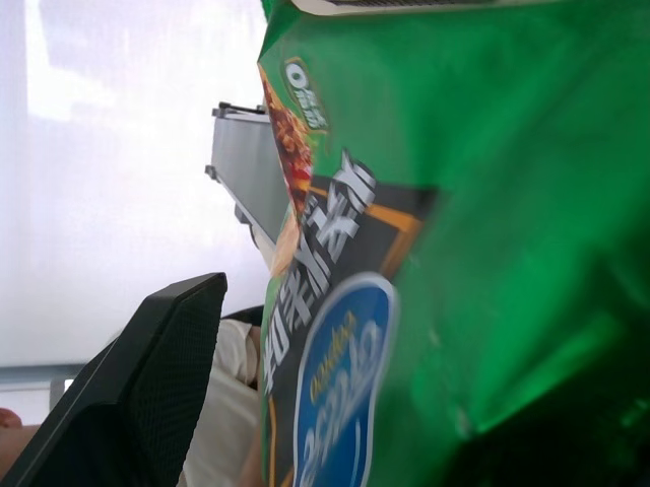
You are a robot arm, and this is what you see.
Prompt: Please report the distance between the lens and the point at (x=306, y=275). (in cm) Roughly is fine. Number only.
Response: 11

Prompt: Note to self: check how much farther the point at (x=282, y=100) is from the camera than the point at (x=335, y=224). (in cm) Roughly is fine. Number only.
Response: 3

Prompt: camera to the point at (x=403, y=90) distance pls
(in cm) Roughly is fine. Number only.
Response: 7

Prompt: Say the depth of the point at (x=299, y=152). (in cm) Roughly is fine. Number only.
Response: 13

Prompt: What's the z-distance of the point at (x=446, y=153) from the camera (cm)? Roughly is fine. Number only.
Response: 6

